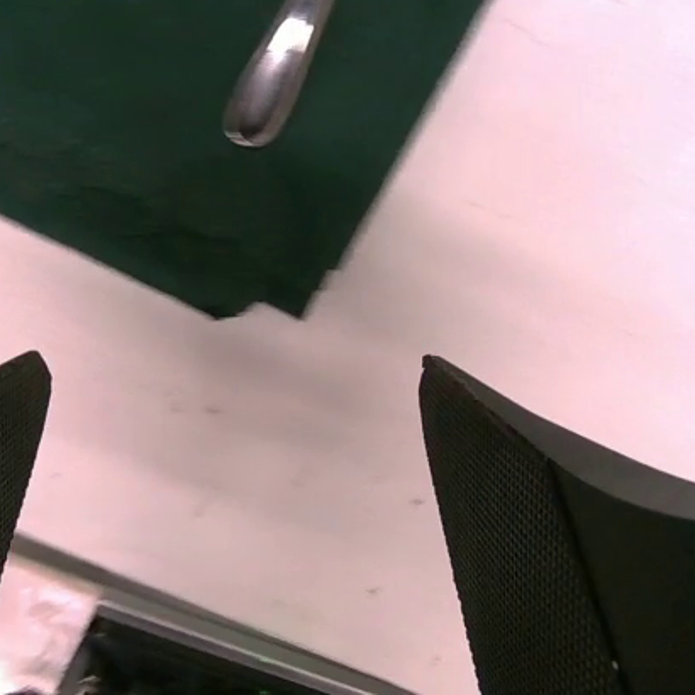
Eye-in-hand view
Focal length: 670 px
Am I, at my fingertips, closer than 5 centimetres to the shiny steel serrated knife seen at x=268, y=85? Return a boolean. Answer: false
